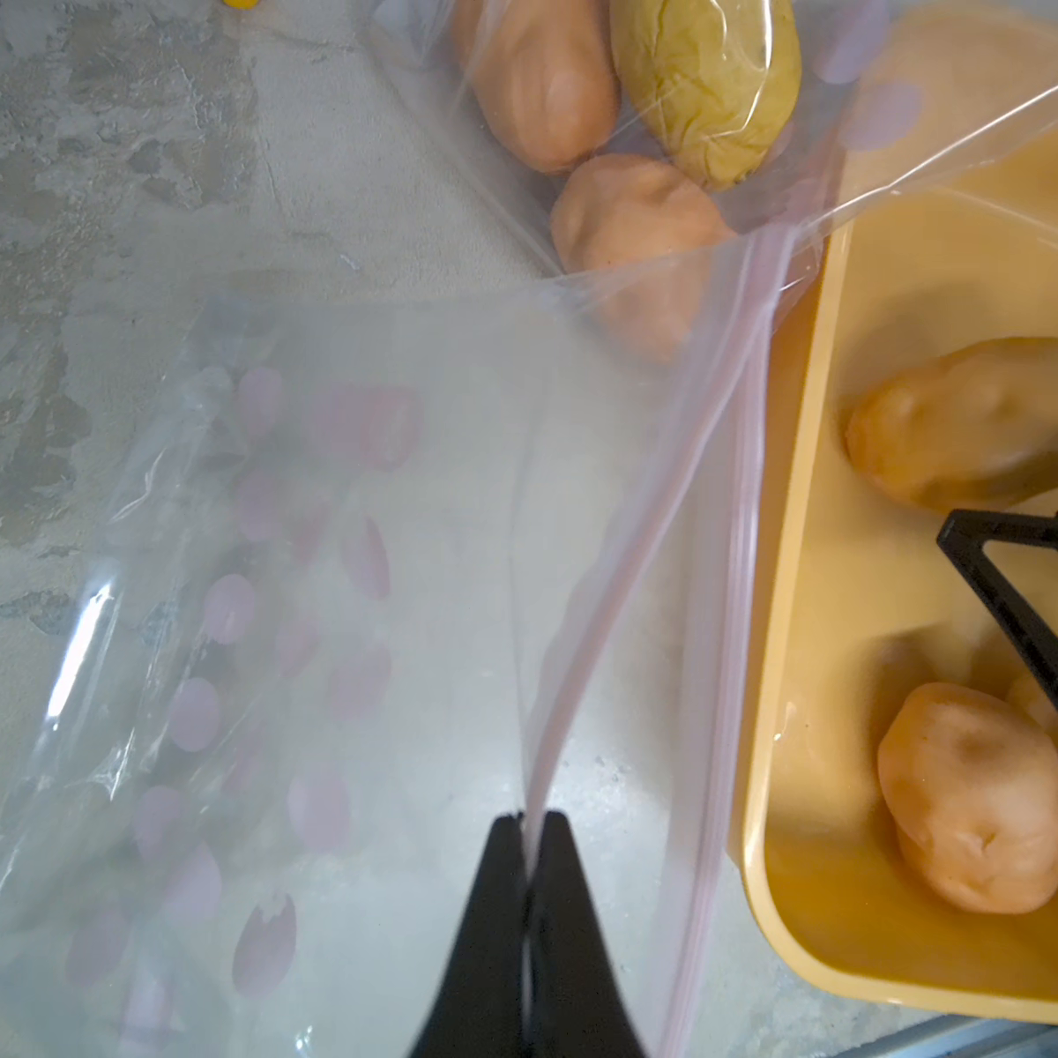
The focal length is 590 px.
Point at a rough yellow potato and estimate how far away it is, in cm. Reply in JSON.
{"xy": [707, 56], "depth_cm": 19.8}
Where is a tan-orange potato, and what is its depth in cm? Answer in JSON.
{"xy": [630, 211], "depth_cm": 22.2}
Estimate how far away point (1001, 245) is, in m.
0.311
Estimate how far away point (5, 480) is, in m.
0.232
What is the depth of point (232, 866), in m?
0.243
